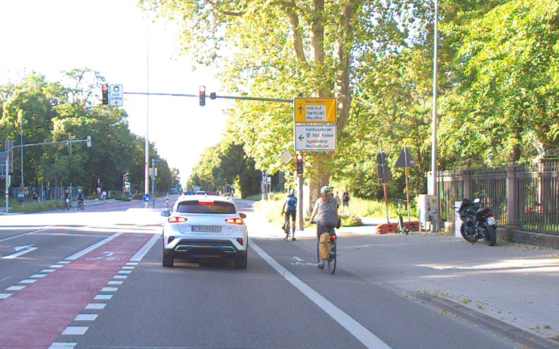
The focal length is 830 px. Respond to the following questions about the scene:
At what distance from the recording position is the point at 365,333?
9.32 meters

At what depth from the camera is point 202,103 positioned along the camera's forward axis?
3509 centimetres

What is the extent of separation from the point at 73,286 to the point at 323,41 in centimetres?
2784

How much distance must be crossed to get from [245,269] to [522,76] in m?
8.10

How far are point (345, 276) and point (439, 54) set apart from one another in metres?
21.9

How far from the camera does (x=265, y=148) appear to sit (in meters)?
36.7

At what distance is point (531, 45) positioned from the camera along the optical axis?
19.1m

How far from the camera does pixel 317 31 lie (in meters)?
39.3

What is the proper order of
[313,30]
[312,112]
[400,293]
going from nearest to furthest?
[400,293], [312,112], [313,30]

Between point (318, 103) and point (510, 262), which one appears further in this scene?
point (318, 103)

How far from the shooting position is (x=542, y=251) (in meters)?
19.3

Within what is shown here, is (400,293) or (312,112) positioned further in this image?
(312,112)

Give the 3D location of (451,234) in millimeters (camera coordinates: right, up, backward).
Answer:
(5341, -1795, -26299)

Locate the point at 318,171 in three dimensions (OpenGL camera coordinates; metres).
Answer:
(1.78, 0.14, -38.85)

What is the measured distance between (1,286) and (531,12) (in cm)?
1274

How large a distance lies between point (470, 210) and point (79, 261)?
34.9 feet

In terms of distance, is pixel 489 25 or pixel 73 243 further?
pixel 73 243

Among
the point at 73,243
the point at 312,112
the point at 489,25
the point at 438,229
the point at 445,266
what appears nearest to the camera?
the point at 445,266

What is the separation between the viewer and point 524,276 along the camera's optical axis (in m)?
15.1

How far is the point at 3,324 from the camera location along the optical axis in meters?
9.30

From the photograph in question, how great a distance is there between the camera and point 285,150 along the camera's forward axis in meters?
35.1

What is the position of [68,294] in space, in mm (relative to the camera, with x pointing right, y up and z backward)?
(-3155, -1716, -12119)

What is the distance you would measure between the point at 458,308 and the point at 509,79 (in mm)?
10074
